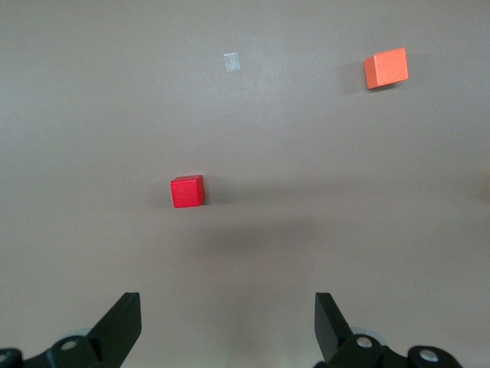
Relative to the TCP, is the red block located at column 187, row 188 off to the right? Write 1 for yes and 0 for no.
0
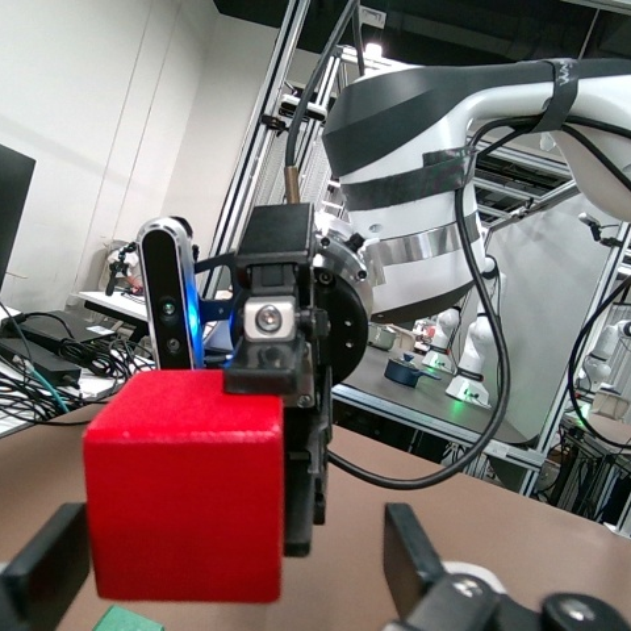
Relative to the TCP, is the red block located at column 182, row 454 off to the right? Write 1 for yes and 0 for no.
0
